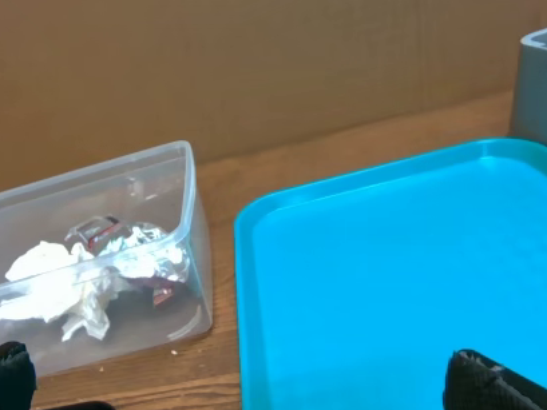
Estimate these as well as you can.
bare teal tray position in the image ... <415, 291>
